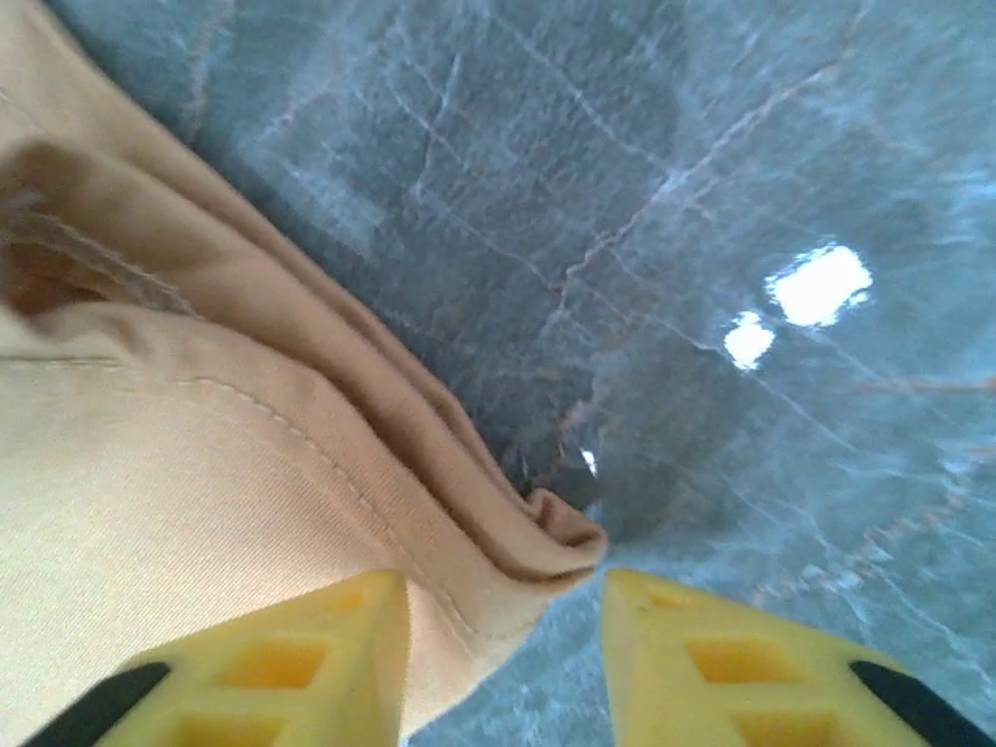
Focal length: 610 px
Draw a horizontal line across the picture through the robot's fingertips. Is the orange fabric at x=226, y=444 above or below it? above
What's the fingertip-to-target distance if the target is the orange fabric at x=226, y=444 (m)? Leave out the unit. 0.047
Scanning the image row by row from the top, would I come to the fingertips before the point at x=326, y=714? yes
